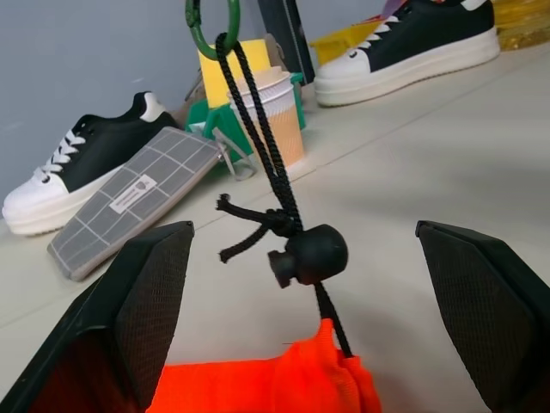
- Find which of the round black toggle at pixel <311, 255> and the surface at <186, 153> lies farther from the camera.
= surface at <186, 153>
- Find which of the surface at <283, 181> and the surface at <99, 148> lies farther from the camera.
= surface at <99, 148>
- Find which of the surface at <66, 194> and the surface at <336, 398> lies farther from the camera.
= surface at <66, 194>
